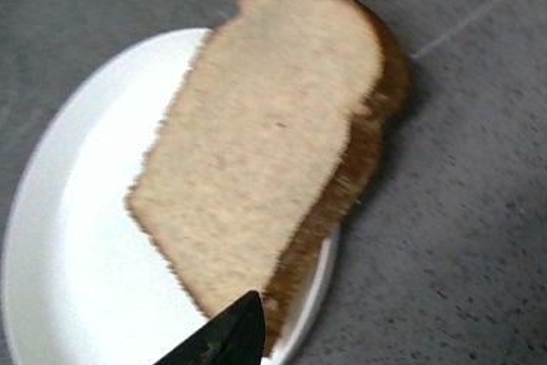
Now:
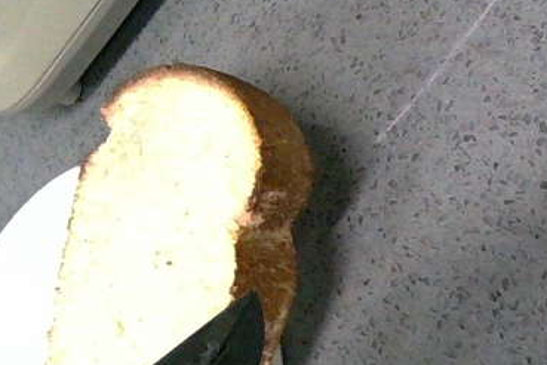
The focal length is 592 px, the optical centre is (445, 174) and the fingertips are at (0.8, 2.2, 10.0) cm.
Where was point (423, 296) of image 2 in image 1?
[457, 194]
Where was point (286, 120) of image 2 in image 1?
[396, 45]
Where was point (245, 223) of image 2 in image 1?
[356, 111]
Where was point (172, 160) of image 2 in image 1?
[295, 50]
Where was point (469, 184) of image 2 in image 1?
[509, 124]
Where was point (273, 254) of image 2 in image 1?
[368, 137]
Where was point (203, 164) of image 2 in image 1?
[324, 59]
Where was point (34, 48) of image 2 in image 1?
out of view
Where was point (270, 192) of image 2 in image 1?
[379, 94]
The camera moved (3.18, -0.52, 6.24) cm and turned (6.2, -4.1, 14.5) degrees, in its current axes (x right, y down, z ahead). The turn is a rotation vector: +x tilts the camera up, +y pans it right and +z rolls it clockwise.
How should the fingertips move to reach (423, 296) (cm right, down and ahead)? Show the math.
Match in image 1: (457, 194)
Lens distortion: small
Corrected for the turn = (457, 194) rotated by (-6.2, 4.1, -14.5) degrees = (512, 249)
Parallax in x = 512 - 423 = 89 px
Pixels from centre = 512 - 445 = 67 px
Depth = (focal length * move right - pixels from centre * move ahead) / parallax = (592 * 3.18 - 67 * 6.24) / 89 = (1882.56 - 418.08) / 89 = 1464.48 / 89 = 16.5 cm
Right of the camera = (x - centre x) * depth / focal length = (423 - 445) * 16.5 / 592 = -0.6 cm
Down from the camera = (y - centre y) * depth / focal length = (296 - 174) * 16.5 / 592 = 3.4 cm
Offset = (right, down, depth) - fingertips = (-0.6, 3.4, 16.5) - (0.8, 2.2, 10.0) = (-1.4, 1.2, 6.5) cm
If I closed now, would that point be between the fingertips? no
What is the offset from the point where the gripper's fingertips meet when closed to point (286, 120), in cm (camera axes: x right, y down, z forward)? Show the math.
Match in image 1: (396, 45)
Lens distortion: small
Corrected for the turn = (396, 45) rotated by (-6.2, 4.1, -14.5) degrees = (416, 121)
Parallax in x = 416 - 286 = 130 px
Pixels from centre = 416 - 445 = -29 px
Depth = (focal length * move right - pixels from centre * move ahead) / parallax = (592 * 3.18 - (-29) * 6.24) / 130 = (1882.56 - (-180.96)) / 130 = 2063.52 / 130 = 15.9 cm
Right of the camera = (x - centre x) * depth / focal length = (286 - 445) * 15.9 / 592 = -4.3 cm
Down from the camera = (y - centre y) * depth / focal length = (120 - 174) * 15.9 / 592 = -1.5 cm
Offset = (right, down, depth) - fingertips = (-4.3, -1.5, 15.9) - (0.8, 2.2, 10.0) = (-5.1, -3.7, 5.9) cm
If I closed now, would that point be between the fingertips? no
